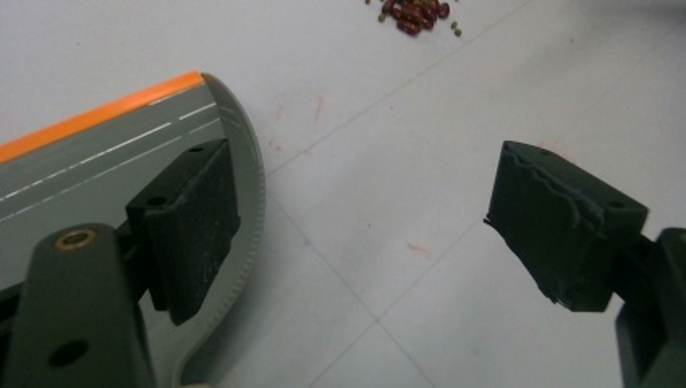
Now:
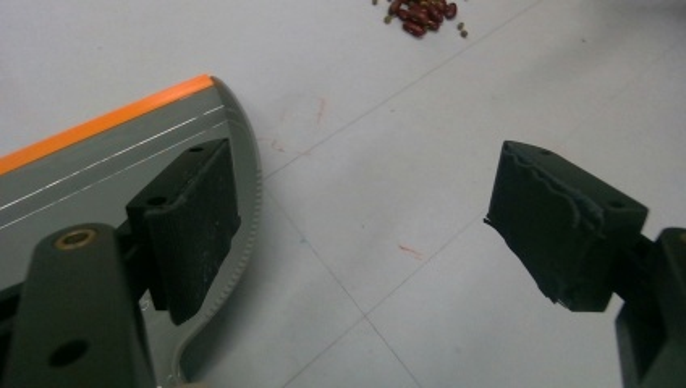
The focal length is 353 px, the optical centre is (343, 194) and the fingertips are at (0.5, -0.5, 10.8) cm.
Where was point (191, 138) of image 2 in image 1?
[184, 136]
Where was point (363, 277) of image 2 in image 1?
[372, 279]
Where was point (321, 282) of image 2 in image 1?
[328, 286]
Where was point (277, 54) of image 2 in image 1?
[271, 51]
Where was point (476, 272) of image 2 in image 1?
[488, 270]
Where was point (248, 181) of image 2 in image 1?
[246, 181]
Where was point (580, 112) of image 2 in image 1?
[575, 108]
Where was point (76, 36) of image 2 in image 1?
[51, 30]
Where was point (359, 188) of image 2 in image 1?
[363, 186]
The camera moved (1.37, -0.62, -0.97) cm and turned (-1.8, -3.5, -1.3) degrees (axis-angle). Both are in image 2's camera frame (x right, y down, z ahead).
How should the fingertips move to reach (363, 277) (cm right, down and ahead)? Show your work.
In image 1: (372, 279)
Lens distortion: small
With the camera's turn undone = (372, 279) rotated by (1.8, 3.5, 1.3) degrees = (392, 269)
Disparity in x = 392 - 363 = 29 px
Pixels from centre = 392 - 343 = 49 px
Depth = (focal length × move right - pixels from centre × move ahead) / disparity = (353 × 1.37 - 49 × (-0.97)) / 29 = (483.61 - (-47.53)) / 29 = 531.14 / 29 = 18.3 cm
Right of the camera = (x - centre x) × depth / focal length = (363 - 343) × 18.3 / 353 = 1.0 cm
Down from the camera = (y - centre y) × depth / focal length = (277 - 194) × 18.3 / 353 = 4.3 cm
Offset = (right, down, depth) - fingertips = (1.0, 4.3, 18.3) - (0.5, -0.5, 10.8) = (0.5, 4.8, 7.5) cm
Between the fingers? no
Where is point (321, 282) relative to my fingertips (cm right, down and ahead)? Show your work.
In image 1: (328, 286)
Lens distortion: small
With the camera's turn undone = (328, 286) rotated by (1.8, 3.5, 1.3) degrees = (348, 274)
Disparity in x = 348 - 321 = 27 px
Pixels from centre = 348 - 343 = 5 px
Depth = (focal length × move right - pixels from centre × move ahead) / disparity = (353 × 1.37 - 5 × (-0.97)) / 27 = (483.61 - (-4.85)) / 27 = 488.46 / 27 = 18.1 cm
Right of the camera = (x - centre x) × depth / focal length = (321 - 343) × 18.1 / 353 = -1.1 cm
Down from the camera = (y - centre y) × depth / focal length = (282 - 194) × 18.1 / 353 = 4.5 cm
Offset = (right, down, depth) - fingertips = (-1.1, 4.5, 18.1) - (0.5, -0.5, 10.8) = (-1.6, 5.0, 7.3) cm
Between the fingers? no
